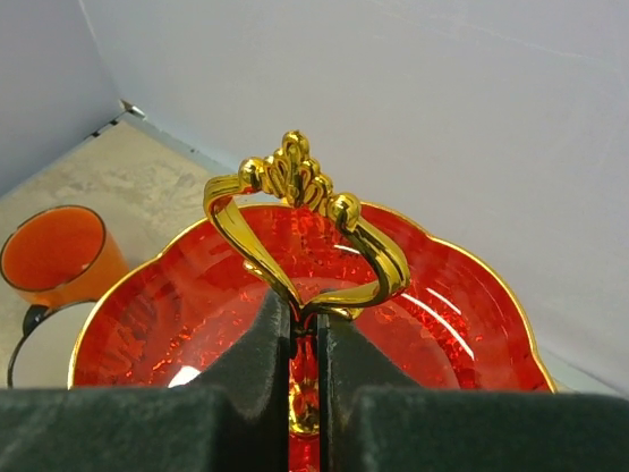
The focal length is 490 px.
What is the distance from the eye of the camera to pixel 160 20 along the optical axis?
0.497 meters

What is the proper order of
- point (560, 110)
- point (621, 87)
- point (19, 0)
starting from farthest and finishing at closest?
point (19, 0)
point (560, 110)
point (621, 87)

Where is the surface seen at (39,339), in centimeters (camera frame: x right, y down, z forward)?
(-19.6, 7.4, 34.6)

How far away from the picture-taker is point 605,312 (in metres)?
0.368

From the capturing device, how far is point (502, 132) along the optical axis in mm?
332

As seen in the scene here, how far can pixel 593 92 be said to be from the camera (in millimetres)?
279

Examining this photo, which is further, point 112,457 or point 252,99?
point 252,99

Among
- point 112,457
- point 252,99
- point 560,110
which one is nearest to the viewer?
point 112,457

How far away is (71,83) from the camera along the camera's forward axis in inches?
24.07

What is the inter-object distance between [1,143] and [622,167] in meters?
0.620

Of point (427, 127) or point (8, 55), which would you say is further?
point (8, 55)

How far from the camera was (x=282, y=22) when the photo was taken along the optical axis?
0.395 m

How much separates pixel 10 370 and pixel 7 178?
13.77 inches

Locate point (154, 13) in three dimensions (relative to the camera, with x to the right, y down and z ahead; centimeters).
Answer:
(-16.1, -22.4, 49.7)

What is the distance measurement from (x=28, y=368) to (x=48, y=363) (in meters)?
0.016

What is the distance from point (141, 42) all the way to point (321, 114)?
253 millimetres

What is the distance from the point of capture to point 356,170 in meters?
0.451

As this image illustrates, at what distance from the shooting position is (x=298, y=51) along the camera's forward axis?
40.4cm

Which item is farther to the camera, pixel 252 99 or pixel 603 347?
pixel 252 99

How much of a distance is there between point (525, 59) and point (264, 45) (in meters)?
0.222

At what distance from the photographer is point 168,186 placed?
0.553 m

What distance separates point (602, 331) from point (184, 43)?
1.511ft

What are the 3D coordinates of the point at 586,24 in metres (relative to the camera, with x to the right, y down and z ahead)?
(0.143, -0.111, 0.260)
